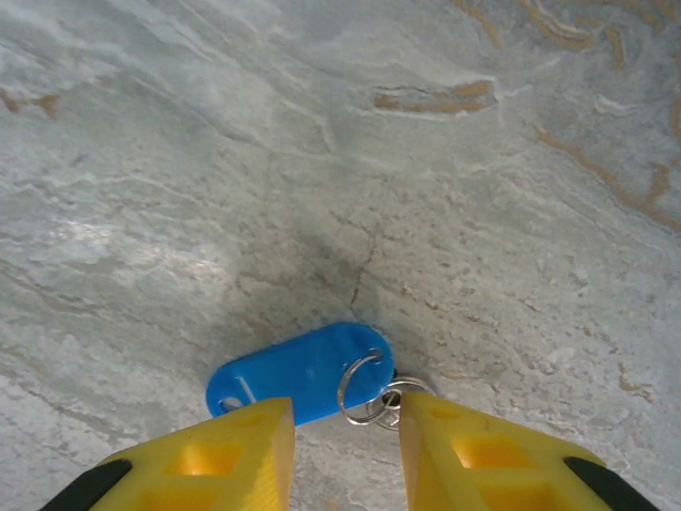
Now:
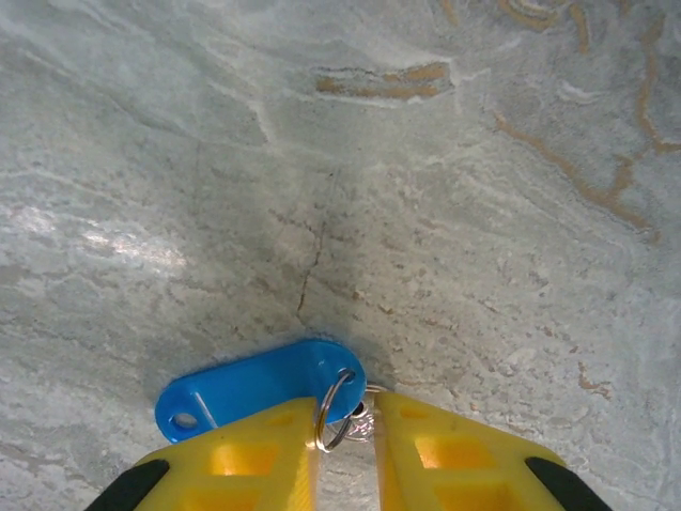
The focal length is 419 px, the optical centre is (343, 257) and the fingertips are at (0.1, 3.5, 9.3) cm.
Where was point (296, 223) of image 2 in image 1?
[353, 224]
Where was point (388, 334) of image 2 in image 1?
[433, 328]
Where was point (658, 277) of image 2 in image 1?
out of view
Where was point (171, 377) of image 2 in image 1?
[227, 362]
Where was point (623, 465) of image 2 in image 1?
[668, 472]
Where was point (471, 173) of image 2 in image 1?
[513, 180]
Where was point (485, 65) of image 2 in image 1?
[526, 82]
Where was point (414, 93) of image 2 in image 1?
[461, 108]
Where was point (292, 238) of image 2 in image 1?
[348, 238]
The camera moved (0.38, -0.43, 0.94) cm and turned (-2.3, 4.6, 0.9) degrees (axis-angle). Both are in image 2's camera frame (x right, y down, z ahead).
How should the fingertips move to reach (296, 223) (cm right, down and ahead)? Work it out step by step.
Match in image 1: (353, 224)
Lens distortion: small
Without the rotation = (353, 224) rotated by (2.3, -4.6, -0.9) degrees = (319, 207)
Shift in x = 319 - 296 = 23 px
Pixels from centre = 319 - 343 = -24 px
Depth = (focal length × move right - pixels from centre × move ahead) / shift = (419 × 0.38 - (-24) × 0.94) / 23 = (159.22 - (-22.56)) / 23 = 181.78 / 23 = 7.9 cm
Right of the camera = (x - centre x) × depth / focal length = (296 - 343) × 7.9 / 419 = -0.9 cm
Down from the camera = (y - centre y) × depth / focal length = (223 - 257) × 7.9 / 419 = -0.6 cm
From the fingertips = (right, down, depth) - fingertips = (-0.9, -0.6, 7.9) - (0.1, 3.5, 9.3) = (-1.0, -4.1, -1.4) cm
Is that point where the fingertips would close? no
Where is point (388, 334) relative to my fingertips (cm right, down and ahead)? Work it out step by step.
Match in image 1: (433, 328)
Lens distortion: small
Without the rotation = (433, 328) rotated by (2.3, -4.6, -0.9) degrees = (399, 309)
Shift in y = 309 - 334 = -25 px
Pixels from centre = 309 - 257 = 52 px
Depth = (focal length × move down - pixels from centre × move ahead) / shift = (419 × (-0.43) - 52 × 0.94) / (-25) = (-180.17 - 48.88) / (-25) = -229.05 / (-25) = 9.2 cm
Right of the camera = (x - centre x) × depth / focal length = (388 - 343) × 9.2 / 419 = 1.0 cm
Down from the camera = (y - centre y) × depth / focal length = (334 - 257) × 9.2 / 419 = 1.7 cm
From the fingertips = (right, down, depth) - fingertips = (1.0, 1.7, 9.2) - (0.1, 3.5, 9.3) = (0.9, -1.8, -0.1) cm
Is that point where the fingertips would close? maybe
